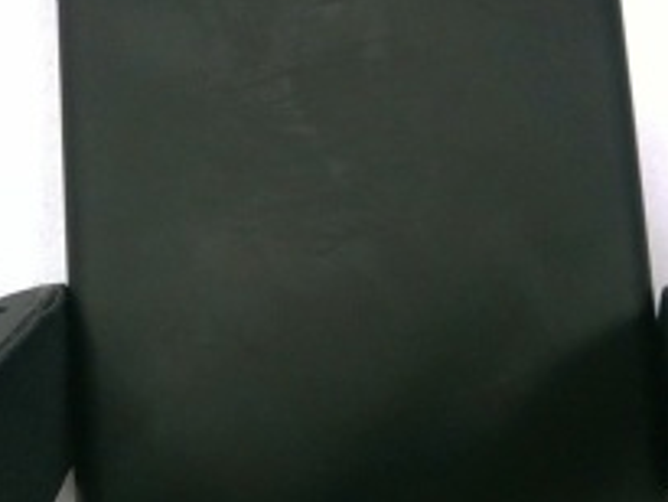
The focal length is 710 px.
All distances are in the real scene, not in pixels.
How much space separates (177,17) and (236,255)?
32 millimetres

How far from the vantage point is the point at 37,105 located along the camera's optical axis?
10.6cm

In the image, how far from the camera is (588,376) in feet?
0.283

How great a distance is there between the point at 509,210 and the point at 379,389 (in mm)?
27

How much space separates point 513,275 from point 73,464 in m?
0.059

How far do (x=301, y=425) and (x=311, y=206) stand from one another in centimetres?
2.7

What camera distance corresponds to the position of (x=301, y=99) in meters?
0.090

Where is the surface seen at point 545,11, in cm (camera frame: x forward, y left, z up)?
(9.1, -2.7, 3.0)

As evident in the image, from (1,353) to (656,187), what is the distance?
0.304 ft

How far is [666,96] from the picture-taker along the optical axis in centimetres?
11.0

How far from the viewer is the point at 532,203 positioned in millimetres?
89

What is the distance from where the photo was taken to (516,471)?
8.5 centimetres

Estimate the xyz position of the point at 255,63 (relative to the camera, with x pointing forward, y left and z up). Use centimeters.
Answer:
(9.0, 1.0, 2.4)

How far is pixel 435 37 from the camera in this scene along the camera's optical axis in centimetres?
9.1

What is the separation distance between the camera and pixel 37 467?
77 millimetres

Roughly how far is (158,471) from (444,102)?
5.8 centimetres

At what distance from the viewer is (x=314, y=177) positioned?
88mm

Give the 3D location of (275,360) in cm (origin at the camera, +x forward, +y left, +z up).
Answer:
(8.6, 0.7, -1.3)
